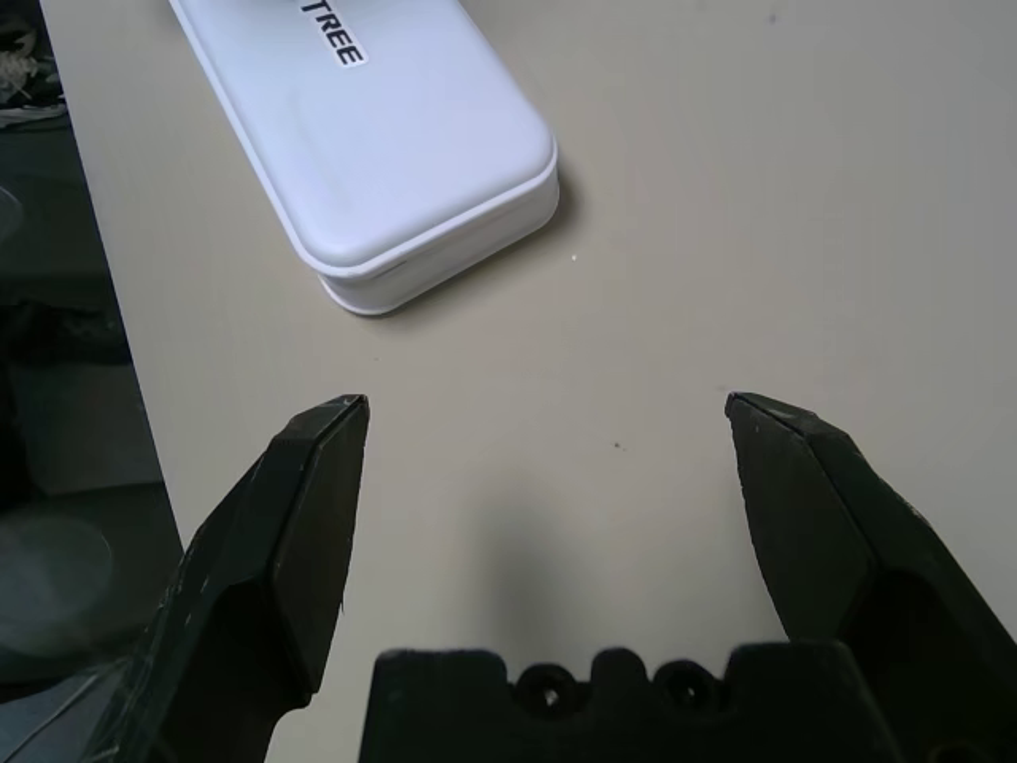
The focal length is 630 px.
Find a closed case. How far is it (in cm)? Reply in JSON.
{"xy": [398, 143], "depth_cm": 19.4}
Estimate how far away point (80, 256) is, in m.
0.40
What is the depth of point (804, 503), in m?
0.09
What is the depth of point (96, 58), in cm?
25.8
